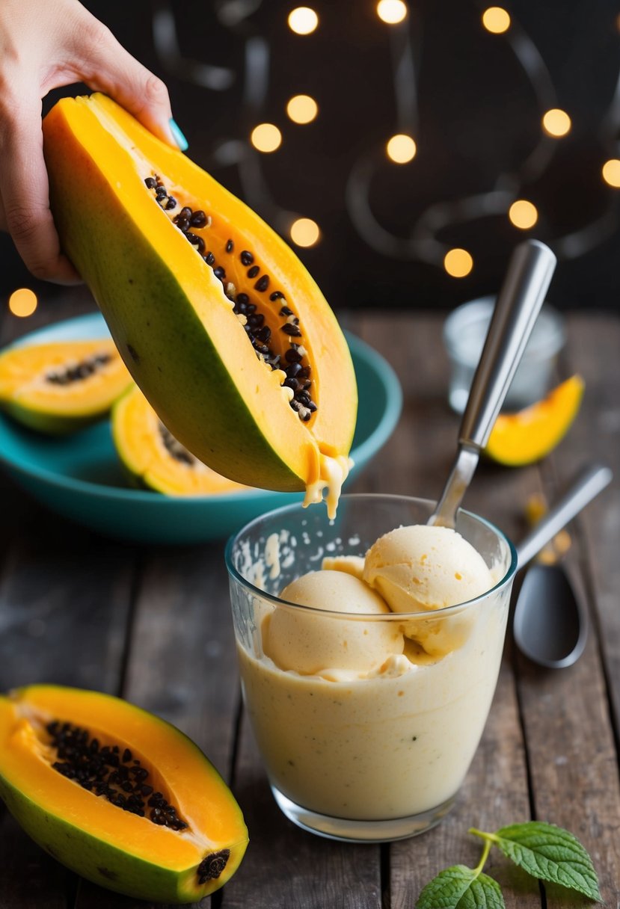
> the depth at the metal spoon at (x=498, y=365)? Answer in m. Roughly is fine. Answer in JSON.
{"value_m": 0.71}
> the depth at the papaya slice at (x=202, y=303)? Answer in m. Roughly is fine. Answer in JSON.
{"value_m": 0.61}
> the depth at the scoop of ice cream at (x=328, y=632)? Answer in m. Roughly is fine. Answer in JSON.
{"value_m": 0.64}
